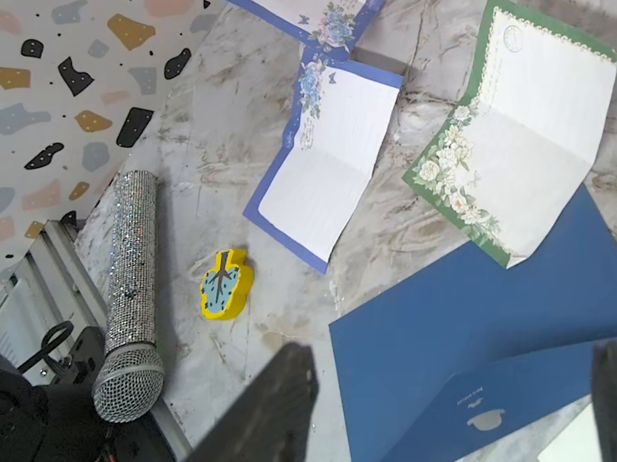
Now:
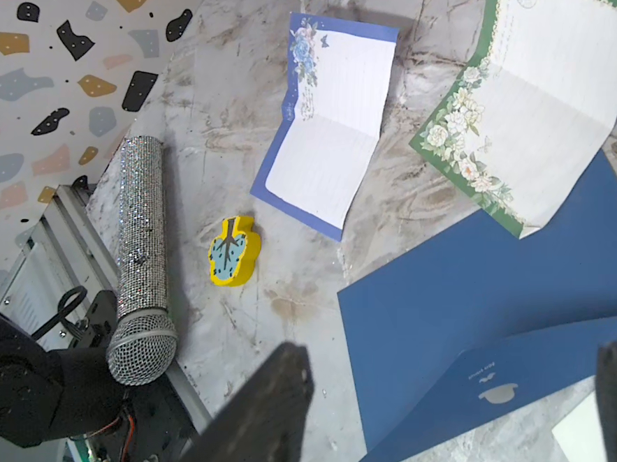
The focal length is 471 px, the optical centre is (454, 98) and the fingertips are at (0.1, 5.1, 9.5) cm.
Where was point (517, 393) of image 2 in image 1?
[504, 419]
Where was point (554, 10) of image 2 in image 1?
[538, 54]
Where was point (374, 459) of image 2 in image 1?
out of view
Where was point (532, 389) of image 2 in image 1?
[518, 415]
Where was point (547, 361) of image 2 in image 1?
[533, 385]
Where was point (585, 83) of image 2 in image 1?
[567, 121]
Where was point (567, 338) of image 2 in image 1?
[552, 362]
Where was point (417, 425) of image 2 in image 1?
[406, 454]
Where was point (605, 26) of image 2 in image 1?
[585, 69]
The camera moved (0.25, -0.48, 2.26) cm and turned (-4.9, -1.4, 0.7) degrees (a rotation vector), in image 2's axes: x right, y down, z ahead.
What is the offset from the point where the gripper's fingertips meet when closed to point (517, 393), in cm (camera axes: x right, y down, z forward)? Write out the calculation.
In image 1: (504, 419)
Lens distortion: small
Without the rotation = (504, 419) rotated by (4.9, 1.4, -0.7) degrees = (516, 363)
Disparity in y = 363 - 393 = -30 px
Pixels from centre = 363 - 98 = 265 px
Depth = (focal length × move down - pixels from centre × move ahead) / disparity = (471 × (-0.48) - 265 × 2.26) / (-30) = (-226.08 - 598.9) / (-30) = -824.98 / (-30) = 27.5 cm
Right of the camera ≈ 3.7 cm
Down from the camera ≈ 16.1 cm
From the fingertips = (right, down, depth) - fingertips = (3.7, 16.1, 27.5) - (0.1, 5.1, 9.5) = (3.6, 11.0, 18.0) cm
If I closed now, would that point be between the fingertips? no
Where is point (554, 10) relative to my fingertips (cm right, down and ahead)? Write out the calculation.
In image 1: (538, 54)
Lens distortion: small
Without the rotation = (538, 54) rotated by (4.9, 1.4, -0.7) degrees = (550, 12)
Disparity in x = 550 - 554 = -4 px, too small to triangulate
Depth by eye ≈ 31.1 cm
Right of the camera ≈ 6.6 cm
Down from the camera ≈ -5.4 cm
From the fingertips = (right, down, depth) - fingertips = (6.6, -5.4, 31.1) - (0.1, 5.1, 9.5) = (6.5, -10.5, 21.6) cm
If I closed now, would that point be between the fingertips? no
